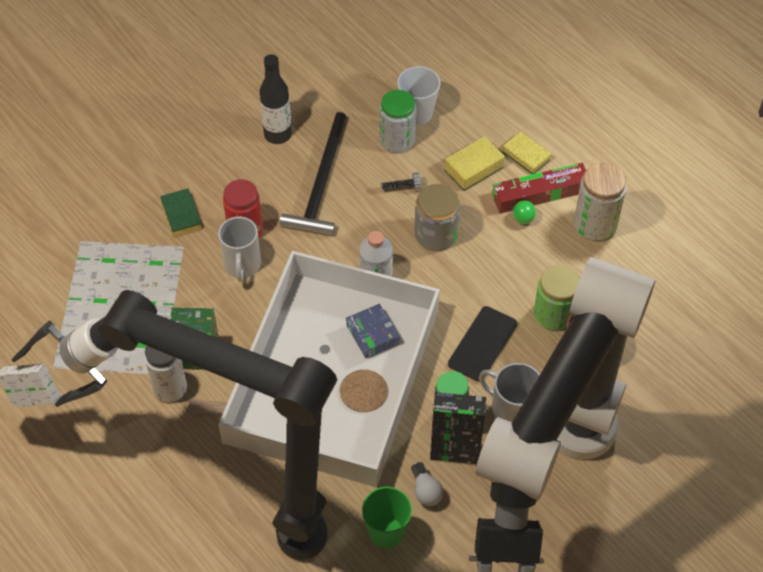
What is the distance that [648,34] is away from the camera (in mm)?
3252

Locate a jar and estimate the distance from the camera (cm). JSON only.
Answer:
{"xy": [437, 216], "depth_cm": 283.5}

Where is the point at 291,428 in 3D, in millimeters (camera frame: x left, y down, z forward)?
(135, 214, 2183)

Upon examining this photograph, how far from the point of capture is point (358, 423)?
2.711 m

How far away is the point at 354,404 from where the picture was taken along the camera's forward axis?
2729mm

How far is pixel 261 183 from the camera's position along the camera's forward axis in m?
3.022

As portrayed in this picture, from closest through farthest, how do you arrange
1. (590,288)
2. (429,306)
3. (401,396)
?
(590,288) < (401,396) < (429,306)

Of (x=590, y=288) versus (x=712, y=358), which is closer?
(x=590, y=288)

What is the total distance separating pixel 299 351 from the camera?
9.177ft

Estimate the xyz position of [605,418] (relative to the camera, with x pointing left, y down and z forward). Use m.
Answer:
(-0.394, 0.234, 2.561)

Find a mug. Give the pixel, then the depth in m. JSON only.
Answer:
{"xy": [509, 389], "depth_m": 2.738}

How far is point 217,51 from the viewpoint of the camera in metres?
3.224

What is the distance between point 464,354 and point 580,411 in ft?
0.994

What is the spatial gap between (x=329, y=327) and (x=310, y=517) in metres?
0.472

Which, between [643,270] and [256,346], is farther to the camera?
[643,270]

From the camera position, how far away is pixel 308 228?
2.938 m

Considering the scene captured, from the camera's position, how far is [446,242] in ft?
9.544

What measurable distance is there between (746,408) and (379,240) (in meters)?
0.761

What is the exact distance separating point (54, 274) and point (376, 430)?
2.397ft
